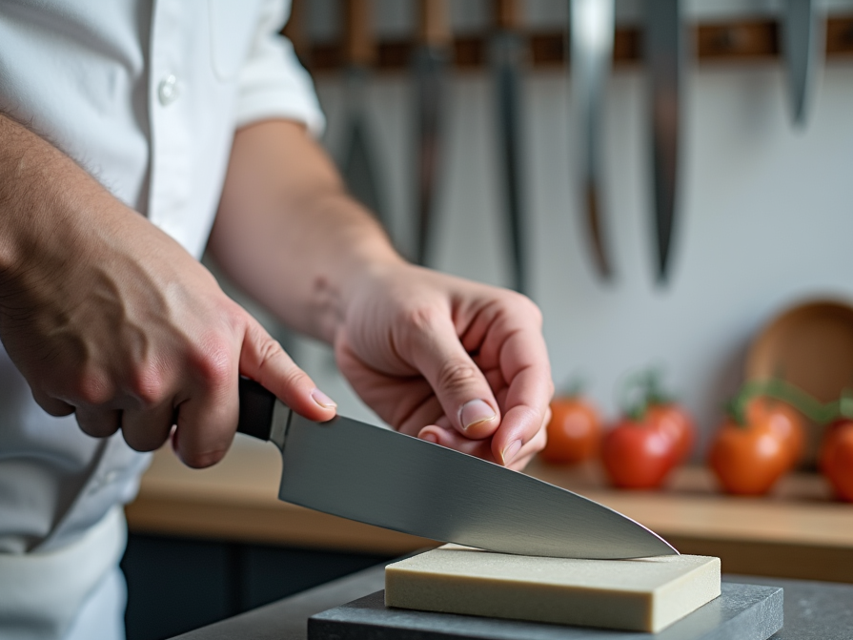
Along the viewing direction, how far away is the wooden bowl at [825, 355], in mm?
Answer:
1280 mm
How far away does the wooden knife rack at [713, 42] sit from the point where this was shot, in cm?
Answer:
126.9 cm
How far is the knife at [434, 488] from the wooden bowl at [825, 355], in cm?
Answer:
64.4 cm
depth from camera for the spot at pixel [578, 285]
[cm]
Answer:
135.4 cm
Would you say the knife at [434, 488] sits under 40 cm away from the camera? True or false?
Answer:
false
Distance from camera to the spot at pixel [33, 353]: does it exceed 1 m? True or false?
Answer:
false
